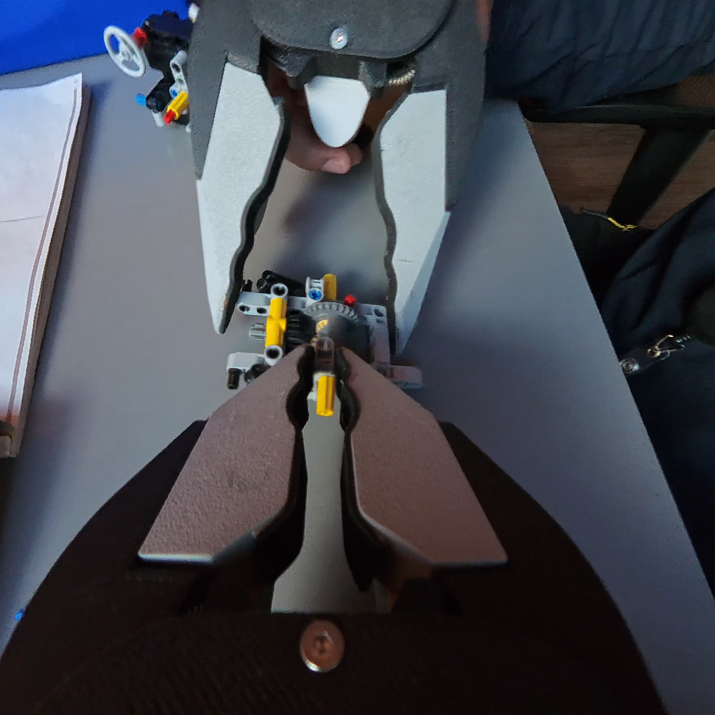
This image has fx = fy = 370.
nearer the camera? the spot at (480, 69) or the spot at (552, 244)
the spot at (480, 69)
From this vantage point, how far off is the spot at (395, 314) in cm?
~16.8 centimetres
Given 33 centimetres, is the spot at (626, 536) nearer the camera than that? Write 1 for yes and 0 for no.
1
camera to the spot at (542, 540) distance pls
I need it in cm.
~6.8 centimetres
Is the spot at (57, 151) or the spot at (570, 389) the nearer one?
the spot at (570, 389)
